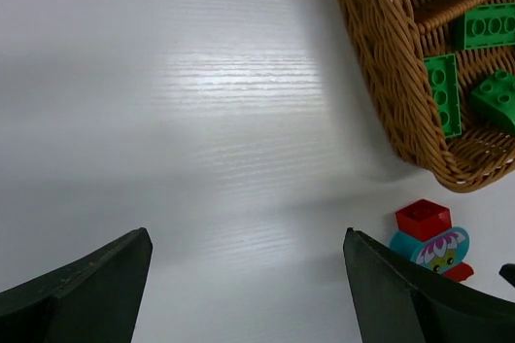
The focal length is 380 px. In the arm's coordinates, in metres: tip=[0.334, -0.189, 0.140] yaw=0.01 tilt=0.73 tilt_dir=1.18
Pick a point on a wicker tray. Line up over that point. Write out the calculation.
Wicker tray: pixel (400, 2)
Spot straight below the gripper: (191, 180)
Gap right in the image ≈ 0.116 m
Gap up in the image ≈ 0.110 m
Image right, in the arm's axes = (cos(yaw), sin(yaw)) = (cos(0.01), sin(0.01)) = (1.000, 0.010)
Image up, in the arm's axes = (-sin(yaw), cos(yaw)) = (-0.010, 1.000)
Move = gap right * image right + gap up * image up = 0.116 * (1.000, 0.010) + 0.110 * (-0.010, 1.000) = (0.115, 0.111) m
New position = tip + move = (0.334, -0.189) + (0.115, 0.111) = (0.449, -0.078) m
Distance to move = sqrt(0.115^2 + 0.111^2) = 0.160 m
Already lined up (within 0.02 m)? 0.160 >= 0.02, so no
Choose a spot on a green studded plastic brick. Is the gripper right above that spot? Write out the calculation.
Green studded plastic brick: pixel (513, 104)
Spot straight below the gripper: (191, 180)
Gap right in the image ≈ 0.241 m
Gap up in the image ≈ 0.052 m
Image right, in the arm's axes = (cos(yaw), sin(yaw)) = (cos(0.01), sin(0.01)) = (1.000, 0.010)
Image up, in the arm's axes = (-sin(yaw), cos(yaw)) = (-0.010, 1.000)
Move = gap right * image right + gap up * image up = 0.241 * (1.000, 0.010) + 0.052 * (-0.010, 1.000) = (0.240, 0.054) m
New position = tip + move = (0.334, -0.189) + (0.240, 0.054) = (0.574, -0.135) m
Distance to move = sqrt(0.240^2 + 0.054^2) = 0.246 m
Lined up (within 0.02 m)? 0.246 >= 0.02, so no
